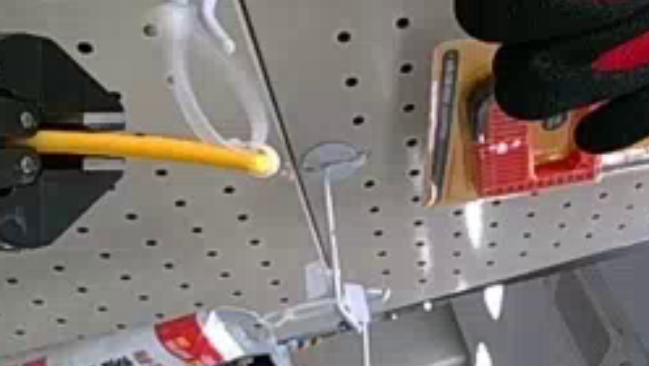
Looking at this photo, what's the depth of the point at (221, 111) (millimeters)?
285 mm

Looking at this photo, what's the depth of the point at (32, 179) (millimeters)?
128 mm

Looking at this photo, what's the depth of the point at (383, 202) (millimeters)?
374 mm

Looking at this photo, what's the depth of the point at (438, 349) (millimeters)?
3699 mm

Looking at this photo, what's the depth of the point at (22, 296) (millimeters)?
370 mm

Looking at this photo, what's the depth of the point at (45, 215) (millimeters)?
134 mm

